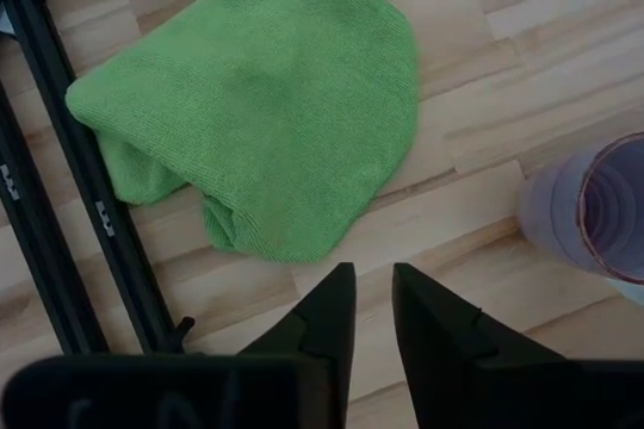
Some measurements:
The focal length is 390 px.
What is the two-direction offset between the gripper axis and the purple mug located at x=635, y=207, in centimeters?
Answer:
You'd move 19.2 centimeters to the right and 2.8 centimeters down.
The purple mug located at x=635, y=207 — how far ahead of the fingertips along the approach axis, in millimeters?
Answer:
About 155 millimeters.
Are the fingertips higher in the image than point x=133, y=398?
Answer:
Yes.
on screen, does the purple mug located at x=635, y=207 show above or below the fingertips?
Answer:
The purple mug located at x=635, y=207 appears above the fingertips in the picture.
